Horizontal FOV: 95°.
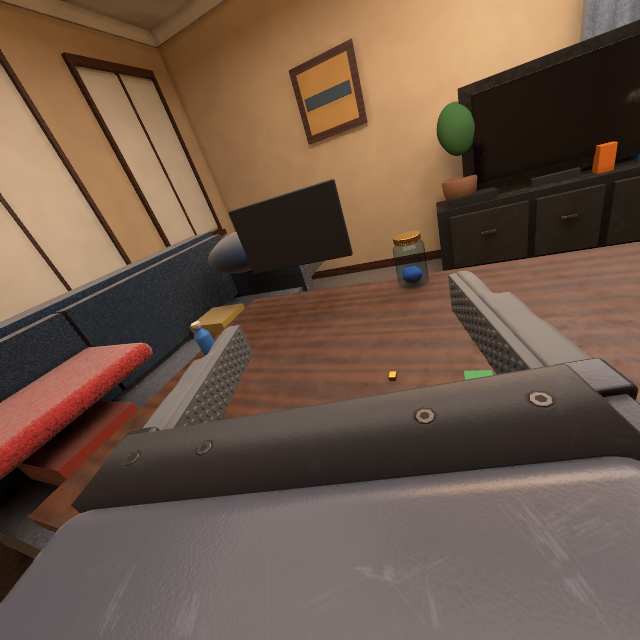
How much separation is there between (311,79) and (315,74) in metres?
0.050

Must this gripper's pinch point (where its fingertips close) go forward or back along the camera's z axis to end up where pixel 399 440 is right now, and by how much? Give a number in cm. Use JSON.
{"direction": "back", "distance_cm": 10.1}

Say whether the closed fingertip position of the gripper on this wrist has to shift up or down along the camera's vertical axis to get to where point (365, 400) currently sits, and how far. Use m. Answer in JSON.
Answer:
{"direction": "down", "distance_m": 0.020}

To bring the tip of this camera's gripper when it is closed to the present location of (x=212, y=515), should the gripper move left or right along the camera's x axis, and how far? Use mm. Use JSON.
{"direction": "left", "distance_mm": 30}

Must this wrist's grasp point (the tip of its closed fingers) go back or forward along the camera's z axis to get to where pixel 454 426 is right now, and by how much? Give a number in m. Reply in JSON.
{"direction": "back", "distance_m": 0.102}

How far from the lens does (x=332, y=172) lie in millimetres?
2994

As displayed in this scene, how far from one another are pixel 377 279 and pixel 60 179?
8.915 ft

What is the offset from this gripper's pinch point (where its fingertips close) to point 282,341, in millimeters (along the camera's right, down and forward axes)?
(-118, 63, 671)

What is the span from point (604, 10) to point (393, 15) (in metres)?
1.363

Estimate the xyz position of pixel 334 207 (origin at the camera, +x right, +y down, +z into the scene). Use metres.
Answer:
(0.045, -0.346, 0.895)

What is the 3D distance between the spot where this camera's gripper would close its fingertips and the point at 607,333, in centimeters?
60.3

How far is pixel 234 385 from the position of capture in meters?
0.144

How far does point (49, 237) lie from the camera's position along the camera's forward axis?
76.54 inches

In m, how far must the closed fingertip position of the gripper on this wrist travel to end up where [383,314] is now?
0.656

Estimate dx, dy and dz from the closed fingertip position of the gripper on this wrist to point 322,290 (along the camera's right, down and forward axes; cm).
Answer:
(-0.2, -10.8, 92.0)

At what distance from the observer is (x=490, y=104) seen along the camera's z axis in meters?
2.138

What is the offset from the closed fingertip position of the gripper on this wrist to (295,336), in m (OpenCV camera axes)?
(-0.081, 0.048, 0.674)

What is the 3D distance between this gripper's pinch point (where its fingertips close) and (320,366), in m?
0.526

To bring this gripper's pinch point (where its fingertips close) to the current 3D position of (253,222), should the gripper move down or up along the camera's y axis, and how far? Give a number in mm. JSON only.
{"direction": "up", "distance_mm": 336}

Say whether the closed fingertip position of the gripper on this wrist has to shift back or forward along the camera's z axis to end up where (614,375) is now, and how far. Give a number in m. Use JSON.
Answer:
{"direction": "back", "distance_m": 0.090}
